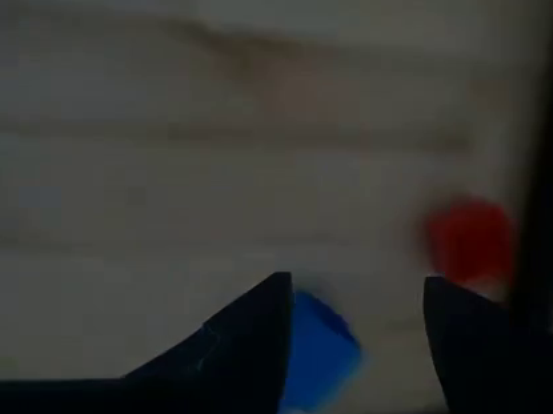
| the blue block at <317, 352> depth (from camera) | 181 millimetres |
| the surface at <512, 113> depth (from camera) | 198 millimetres |
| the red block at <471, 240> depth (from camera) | 192 millimetres |
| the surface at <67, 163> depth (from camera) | 175 millimetres |
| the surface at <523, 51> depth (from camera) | 191 millimetres |
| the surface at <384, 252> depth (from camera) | 207 millimetres |
